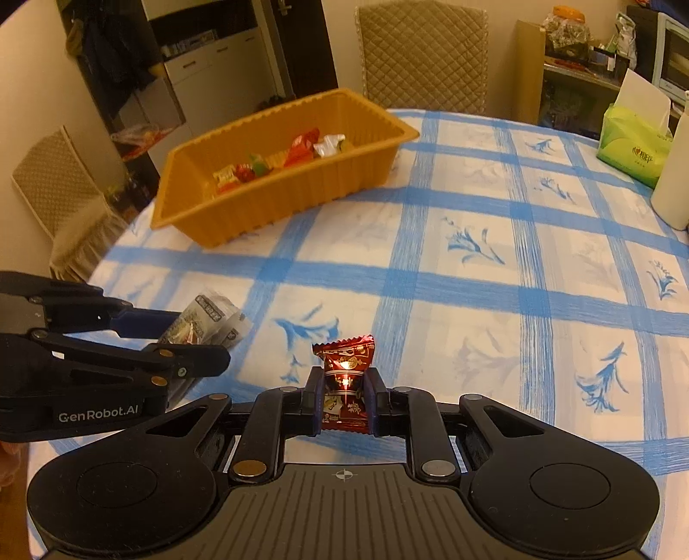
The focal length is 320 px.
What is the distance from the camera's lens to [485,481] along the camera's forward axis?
0.050 metres

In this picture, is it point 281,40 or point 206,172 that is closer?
point 206,172

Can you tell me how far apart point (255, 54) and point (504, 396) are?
312.0 centimetres

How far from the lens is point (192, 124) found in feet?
6.137

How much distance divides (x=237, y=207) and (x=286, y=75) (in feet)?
10.246

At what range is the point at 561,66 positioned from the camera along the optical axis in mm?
540

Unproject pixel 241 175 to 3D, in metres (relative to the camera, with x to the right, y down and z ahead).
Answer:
(-0.132, -0.158, 0.377)

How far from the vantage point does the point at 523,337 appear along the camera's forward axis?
0.207m

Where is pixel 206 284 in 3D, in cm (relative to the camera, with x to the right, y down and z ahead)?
(-13.3, -1.3, 29.0)

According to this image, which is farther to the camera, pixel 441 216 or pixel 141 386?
pixel 441 216

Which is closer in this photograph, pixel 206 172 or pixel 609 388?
pixel 609 388

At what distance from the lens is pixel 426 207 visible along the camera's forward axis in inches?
12.05

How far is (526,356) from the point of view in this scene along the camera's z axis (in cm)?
19.8

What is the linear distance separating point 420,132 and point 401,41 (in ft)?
2.314

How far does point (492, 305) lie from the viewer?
0.747 feet

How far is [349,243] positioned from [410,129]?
0.134 m

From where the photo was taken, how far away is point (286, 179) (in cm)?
27.8

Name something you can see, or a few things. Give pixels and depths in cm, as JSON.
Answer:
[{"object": "quilted chair", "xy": [424, 56], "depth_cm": 80.8}, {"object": "red foil candy", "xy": [345, 374], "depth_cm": 14.2}, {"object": "packet", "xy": [206, 321], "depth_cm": 17.7}]
